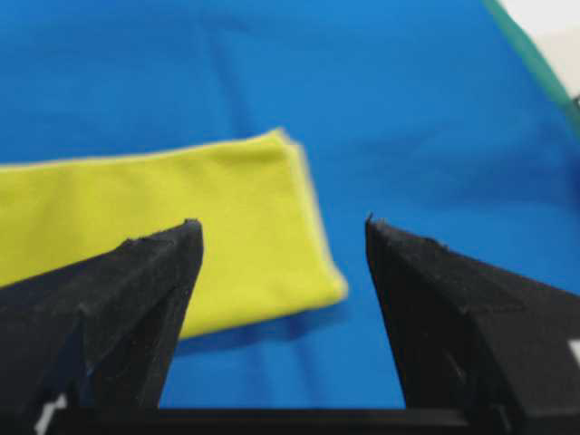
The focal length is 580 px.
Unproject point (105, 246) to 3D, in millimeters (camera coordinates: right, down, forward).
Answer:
(-105, 20, 349)

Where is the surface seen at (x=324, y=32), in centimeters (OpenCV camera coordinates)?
(3.5, -14.0, 44.4)

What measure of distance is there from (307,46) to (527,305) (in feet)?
1.241

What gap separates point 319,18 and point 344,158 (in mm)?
130

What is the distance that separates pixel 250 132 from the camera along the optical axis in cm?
39.8

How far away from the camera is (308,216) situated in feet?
1.209

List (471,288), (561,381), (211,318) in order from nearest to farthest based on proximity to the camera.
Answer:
(561,381) → (471,288) → (211,318)

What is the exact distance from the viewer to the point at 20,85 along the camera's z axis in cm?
41.7

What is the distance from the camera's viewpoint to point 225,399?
0.325 m

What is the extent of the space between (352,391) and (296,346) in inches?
1.58

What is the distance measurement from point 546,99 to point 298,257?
0.723ft

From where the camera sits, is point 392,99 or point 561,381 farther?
point 392,99

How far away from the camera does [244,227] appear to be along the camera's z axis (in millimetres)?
358

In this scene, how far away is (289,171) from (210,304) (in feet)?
0.343

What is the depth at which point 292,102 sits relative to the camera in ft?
1.353

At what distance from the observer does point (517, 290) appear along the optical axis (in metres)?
0.092

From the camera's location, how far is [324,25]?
0.447 m

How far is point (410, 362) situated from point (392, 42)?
1.202 ft

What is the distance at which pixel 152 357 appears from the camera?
127 mm

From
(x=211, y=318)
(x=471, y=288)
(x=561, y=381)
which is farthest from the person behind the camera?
(x=211, y=318)

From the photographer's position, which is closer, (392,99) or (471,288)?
(471,288)

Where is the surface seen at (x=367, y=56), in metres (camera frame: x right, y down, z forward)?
(0.066, -0.118, 0.434)
